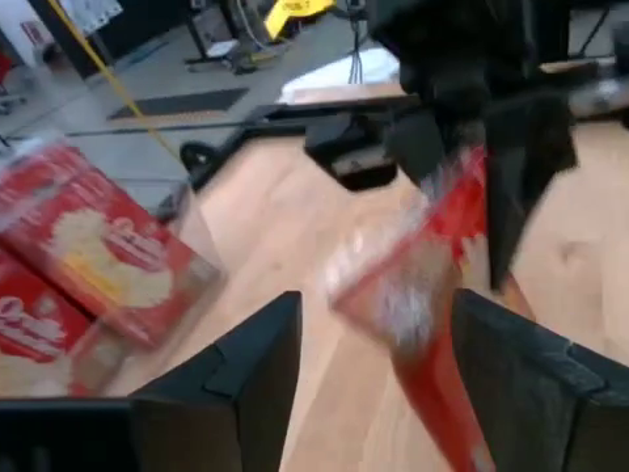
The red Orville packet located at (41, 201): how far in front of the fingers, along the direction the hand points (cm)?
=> 25.8 cm
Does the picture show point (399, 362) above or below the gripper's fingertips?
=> Below
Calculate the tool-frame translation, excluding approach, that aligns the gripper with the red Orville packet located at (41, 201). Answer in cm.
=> Left by 27.1 cm, then down by 3.7 cm
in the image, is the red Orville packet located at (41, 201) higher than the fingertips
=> Yes
